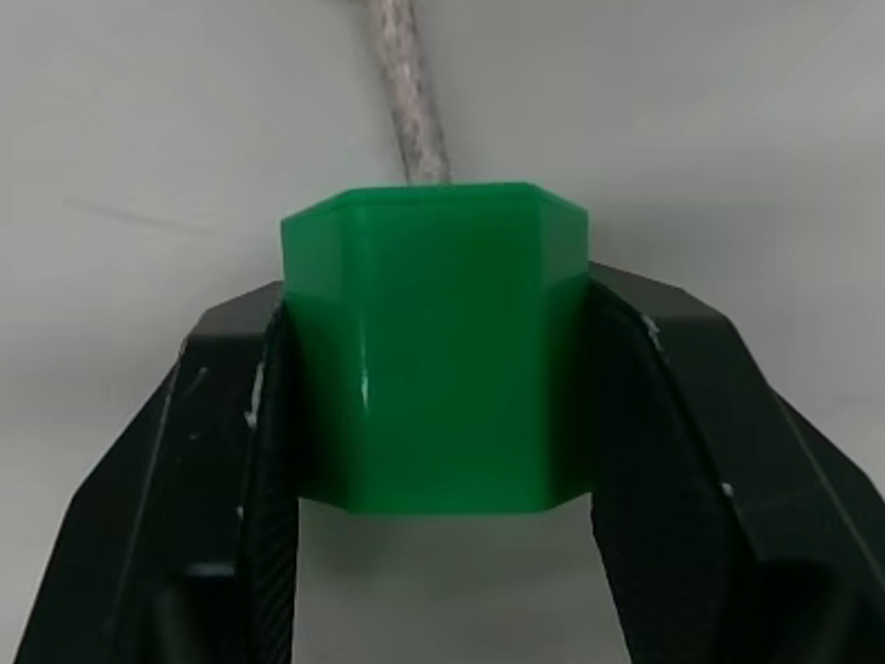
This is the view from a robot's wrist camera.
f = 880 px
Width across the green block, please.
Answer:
1.0 inches
